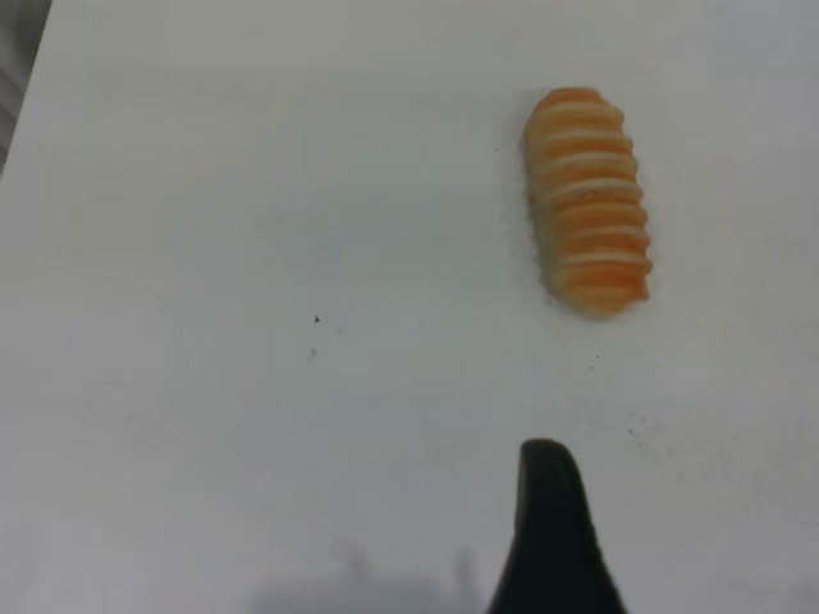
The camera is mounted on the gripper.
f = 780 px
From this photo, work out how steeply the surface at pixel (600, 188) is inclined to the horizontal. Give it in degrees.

5 deg

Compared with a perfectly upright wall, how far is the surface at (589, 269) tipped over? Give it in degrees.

70 deg

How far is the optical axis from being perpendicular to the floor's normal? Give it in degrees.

70 deg

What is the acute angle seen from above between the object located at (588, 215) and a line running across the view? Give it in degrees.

85 deg

